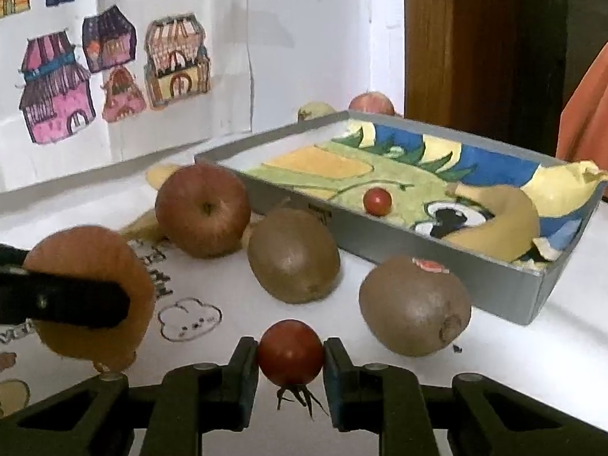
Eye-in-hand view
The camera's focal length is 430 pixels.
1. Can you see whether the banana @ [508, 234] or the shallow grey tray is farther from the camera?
banana
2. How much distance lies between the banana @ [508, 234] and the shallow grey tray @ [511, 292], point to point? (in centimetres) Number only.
6.5
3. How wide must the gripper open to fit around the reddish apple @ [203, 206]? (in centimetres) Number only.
6.9
